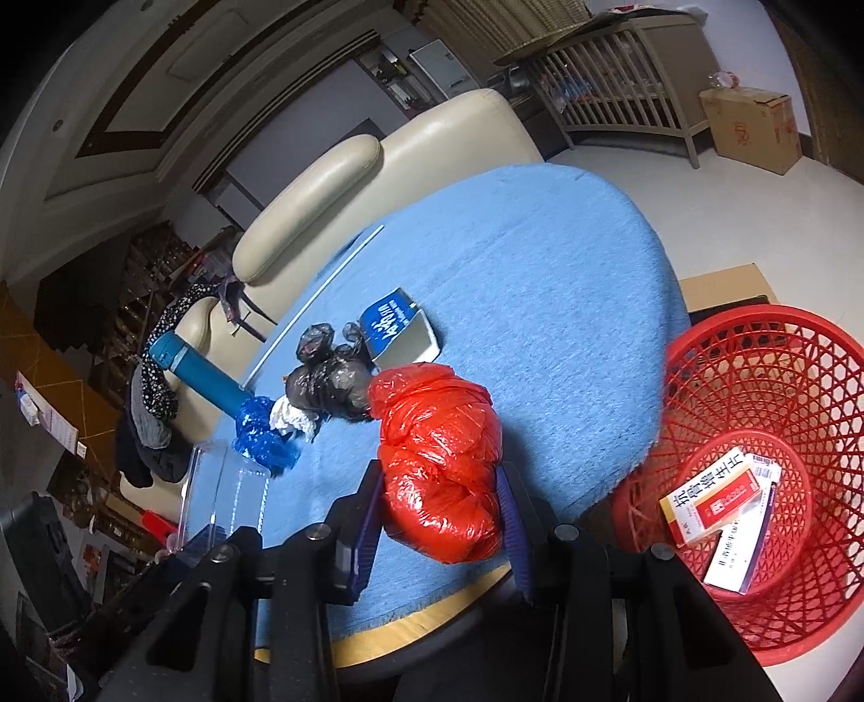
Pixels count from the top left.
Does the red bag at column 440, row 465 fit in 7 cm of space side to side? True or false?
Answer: true
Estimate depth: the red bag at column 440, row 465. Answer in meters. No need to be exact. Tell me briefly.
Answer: The red bag at column 440, row 465 lies at roughly 0.10 m from the camera.
